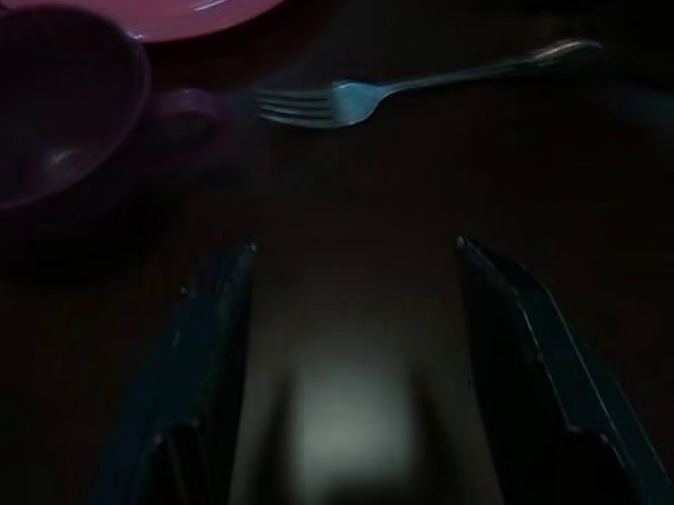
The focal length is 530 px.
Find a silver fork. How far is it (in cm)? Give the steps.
Pixel: (344, 104)
Opposite edges: (260, 115), (597, 60)
Span in pixels = √((597 − 260)² + (115 − 60)²) = 341 px
Real span ≈ 17.1 cm
Distance = focal length × real span / span in pixels = 530 × 17.1 / 341 = 26.6 cm
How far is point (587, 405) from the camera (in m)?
0.07
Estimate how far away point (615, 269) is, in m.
0.22
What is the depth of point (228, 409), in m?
0.08
